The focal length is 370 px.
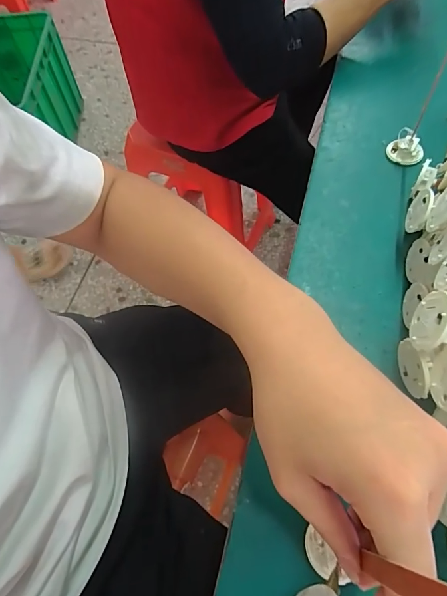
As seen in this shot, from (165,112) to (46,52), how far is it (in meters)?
1.133

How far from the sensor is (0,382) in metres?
0.288

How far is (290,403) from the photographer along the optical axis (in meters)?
0.171

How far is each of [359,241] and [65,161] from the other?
0.895 feet

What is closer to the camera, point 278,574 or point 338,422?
point 338,422

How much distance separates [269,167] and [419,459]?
0.702m

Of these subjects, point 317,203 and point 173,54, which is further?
point 173,54

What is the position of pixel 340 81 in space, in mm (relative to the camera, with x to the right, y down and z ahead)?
(159, -293, 507)

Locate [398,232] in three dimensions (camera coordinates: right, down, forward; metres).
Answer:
(0.176, -0.066, 0.377)

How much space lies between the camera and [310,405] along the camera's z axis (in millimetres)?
164

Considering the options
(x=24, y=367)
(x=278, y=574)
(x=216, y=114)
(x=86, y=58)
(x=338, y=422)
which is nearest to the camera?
(x=338, y=422)

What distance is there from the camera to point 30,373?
0.314 meters

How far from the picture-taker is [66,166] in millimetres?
262

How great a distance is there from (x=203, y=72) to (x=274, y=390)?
0.601 m

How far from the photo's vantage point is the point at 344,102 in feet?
1.589

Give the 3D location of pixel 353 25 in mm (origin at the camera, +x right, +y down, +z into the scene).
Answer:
(170, -356, 490)

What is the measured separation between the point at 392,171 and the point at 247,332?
13.17 inches

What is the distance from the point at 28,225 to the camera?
10.56 inches

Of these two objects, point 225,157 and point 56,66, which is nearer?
point 225,157

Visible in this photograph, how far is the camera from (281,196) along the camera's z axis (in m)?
0.854

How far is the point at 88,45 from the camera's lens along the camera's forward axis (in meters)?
2.250

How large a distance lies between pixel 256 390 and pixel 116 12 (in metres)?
0.673

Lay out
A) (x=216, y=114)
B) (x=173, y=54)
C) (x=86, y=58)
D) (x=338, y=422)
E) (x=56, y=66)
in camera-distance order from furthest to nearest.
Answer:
1. (x=86, y=58)
2. (x=56, y=66)
3. (x=216, y=114)
4. (x=173, y=54)
5. (x=338, y=422)
